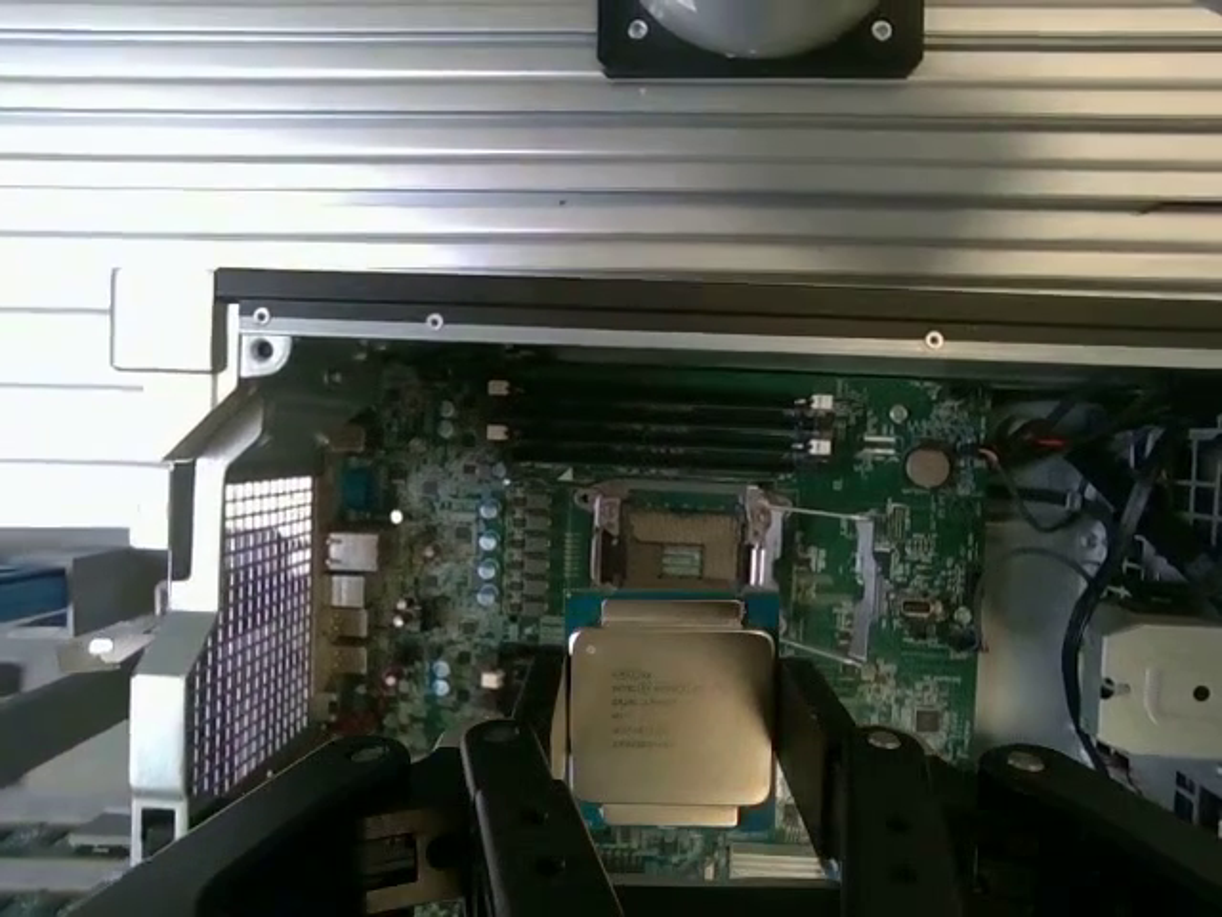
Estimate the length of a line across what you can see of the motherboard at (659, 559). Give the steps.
Physical span ≈ 30.4 cm
Endpoints: (327, 547), (979, 572)
Apparent span = √((979 − 327)² + (572 − 547)²) = 652 px
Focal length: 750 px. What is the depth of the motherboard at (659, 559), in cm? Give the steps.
Depth = focal length × physical span ÷ apparent span = 750 × 30.4 ÷ 652 = 35.0 cm
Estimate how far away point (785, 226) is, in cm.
37.5
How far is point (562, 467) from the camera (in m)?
0.362
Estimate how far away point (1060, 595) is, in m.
0.363
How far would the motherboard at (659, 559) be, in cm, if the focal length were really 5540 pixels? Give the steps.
Depth = focal length × physical span ÷ apparent span = 5540 × 30.4 ÷ 652 = 258.3 cm
